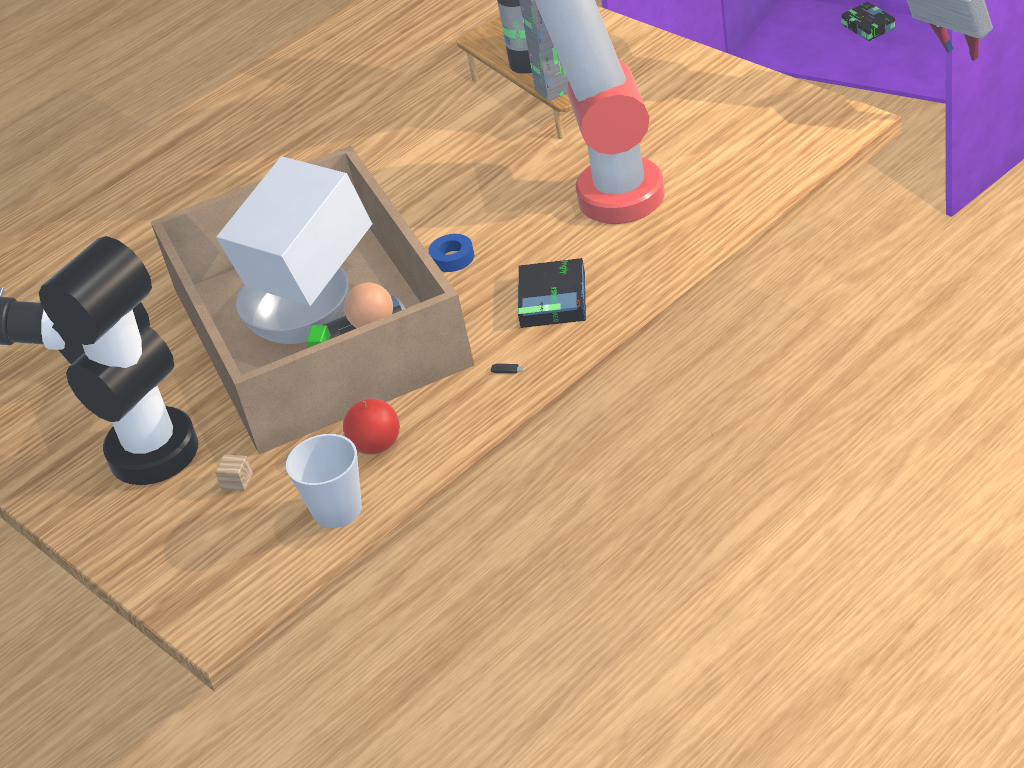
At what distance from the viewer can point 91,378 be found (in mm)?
2205

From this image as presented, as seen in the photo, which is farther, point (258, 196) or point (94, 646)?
point (94, 646)

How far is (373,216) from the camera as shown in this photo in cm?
257.1

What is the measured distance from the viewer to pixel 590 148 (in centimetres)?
252.2

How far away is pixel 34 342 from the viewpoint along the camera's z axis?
246.9cm

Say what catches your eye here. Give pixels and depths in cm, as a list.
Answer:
- cup (327,478): 222.8 cm
- ball (367,304): 232.0 cm

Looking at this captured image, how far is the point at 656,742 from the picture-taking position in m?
2.69

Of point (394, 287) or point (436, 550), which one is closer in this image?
point (394, 287)

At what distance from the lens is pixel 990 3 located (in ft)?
10.68

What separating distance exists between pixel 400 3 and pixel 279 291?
2.907 ft

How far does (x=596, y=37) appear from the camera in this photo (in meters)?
2.39

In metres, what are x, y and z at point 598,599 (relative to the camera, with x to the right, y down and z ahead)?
(0.137, 0.342, 2.911)

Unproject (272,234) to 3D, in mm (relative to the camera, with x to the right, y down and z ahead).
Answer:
(-306, -191, 2347)

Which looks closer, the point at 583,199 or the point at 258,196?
the point at 258,196

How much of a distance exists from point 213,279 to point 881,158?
159.0 centimetres

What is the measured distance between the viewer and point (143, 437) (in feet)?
7.50

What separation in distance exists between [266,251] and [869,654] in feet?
3.62

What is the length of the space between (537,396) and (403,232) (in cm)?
29.5
